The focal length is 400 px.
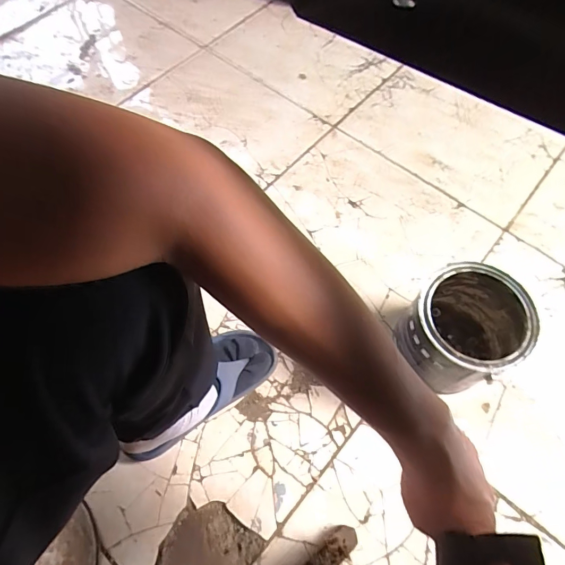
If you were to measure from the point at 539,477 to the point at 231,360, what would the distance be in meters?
0.473

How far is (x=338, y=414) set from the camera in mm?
607

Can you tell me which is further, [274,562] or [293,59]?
[293,59]

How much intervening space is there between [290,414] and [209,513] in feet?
0.573

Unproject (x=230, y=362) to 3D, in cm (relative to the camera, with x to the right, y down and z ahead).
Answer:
(-7.7, 11.7, 58.1)

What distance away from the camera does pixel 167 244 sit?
16.9cm

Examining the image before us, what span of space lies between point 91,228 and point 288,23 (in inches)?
37.38

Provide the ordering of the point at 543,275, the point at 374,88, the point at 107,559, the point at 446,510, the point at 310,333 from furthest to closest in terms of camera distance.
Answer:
1. the point at 374,88
2. the point at 543,275
3. the point at 107,559
4. the point at 446,510
5. the point at 310,333

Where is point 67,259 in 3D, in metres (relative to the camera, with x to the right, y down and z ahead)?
(-0.087, -0.009, 0.160)

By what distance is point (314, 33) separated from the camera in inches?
35.91

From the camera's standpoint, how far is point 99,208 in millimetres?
163

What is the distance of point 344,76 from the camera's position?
87.7 cm

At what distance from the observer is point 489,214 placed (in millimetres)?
739

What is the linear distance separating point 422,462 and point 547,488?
0.437 m

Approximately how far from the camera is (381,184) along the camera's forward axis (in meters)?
0.774

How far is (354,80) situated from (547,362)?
2.211 feet

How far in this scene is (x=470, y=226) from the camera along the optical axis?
0.731 m

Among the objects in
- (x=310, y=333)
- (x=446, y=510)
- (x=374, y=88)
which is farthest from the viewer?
(x=374, y=88)

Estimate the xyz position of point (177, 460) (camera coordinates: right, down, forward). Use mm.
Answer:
(-152, 257, 572)

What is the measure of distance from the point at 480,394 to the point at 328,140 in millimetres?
548

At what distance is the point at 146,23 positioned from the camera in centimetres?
96.1

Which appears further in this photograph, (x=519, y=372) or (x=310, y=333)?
(x=519, y=372)
